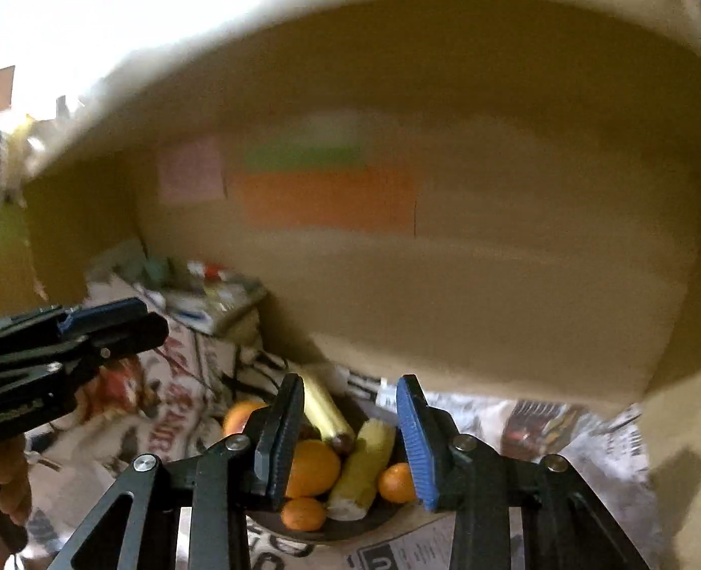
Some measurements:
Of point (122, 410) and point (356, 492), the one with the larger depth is point (122, 410).
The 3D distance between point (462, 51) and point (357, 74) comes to 10.1cm.
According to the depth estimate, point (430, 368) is 34.3cm from the camera.
